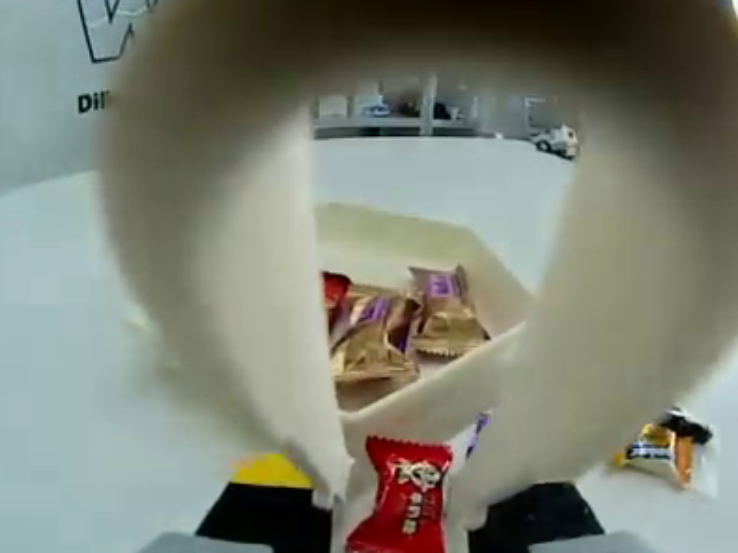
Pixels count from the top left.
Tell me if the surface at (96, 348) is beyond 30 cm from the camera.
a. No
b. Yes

a.

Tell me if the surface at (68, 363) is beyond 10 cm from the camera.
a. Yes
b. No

a.

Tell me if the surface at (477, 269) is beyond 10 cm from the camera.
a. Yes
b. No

a.

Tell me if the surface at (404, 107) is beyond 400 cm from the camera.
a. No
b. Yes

a.

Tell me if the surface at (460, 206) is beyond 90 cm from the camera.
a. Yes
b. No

b.

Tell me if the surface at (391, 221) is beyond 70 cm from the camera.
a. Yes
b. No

b.

